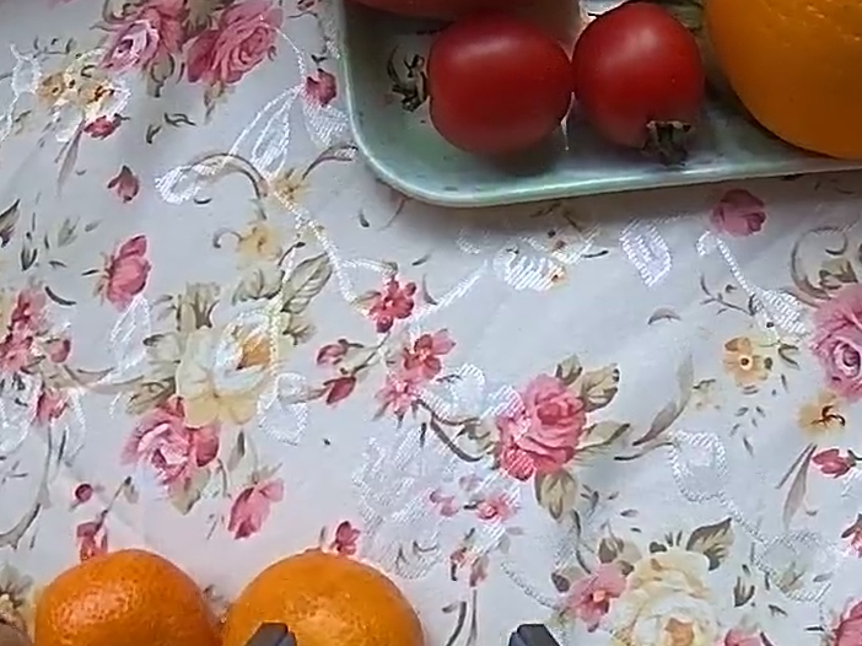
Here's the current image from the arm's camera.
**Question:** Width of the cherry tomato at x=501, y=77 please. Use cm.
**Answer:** The span of the cherry tomato at x=501, y=77 from edge to edge is 3.2 cm.

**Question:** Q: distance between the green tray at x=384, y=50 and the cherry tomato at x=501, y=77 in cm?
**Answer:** The vector from the green tray at x=384, y=50 to the cherry tomato at x=501, y=77 has a length of 3.6 cm.

